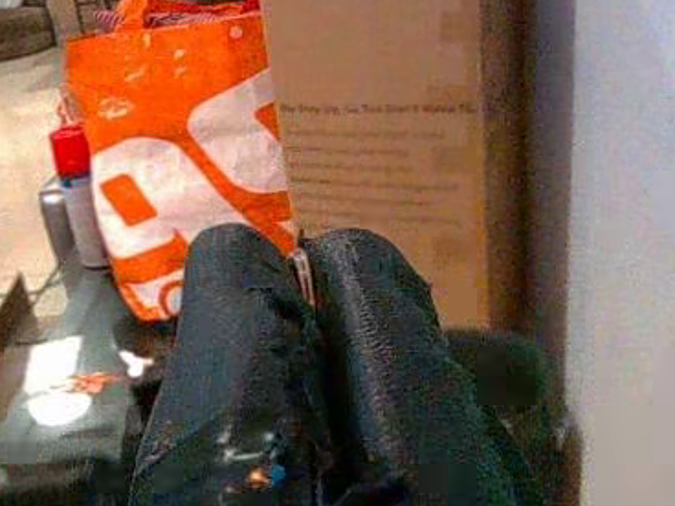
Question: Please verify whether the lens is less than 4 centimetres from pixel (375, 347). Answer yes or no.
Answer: no

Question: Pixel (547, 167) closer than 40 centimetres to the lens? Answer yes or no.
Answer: no

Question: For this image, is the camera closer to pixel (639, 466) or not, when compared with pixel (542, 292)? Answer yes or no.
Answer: yes

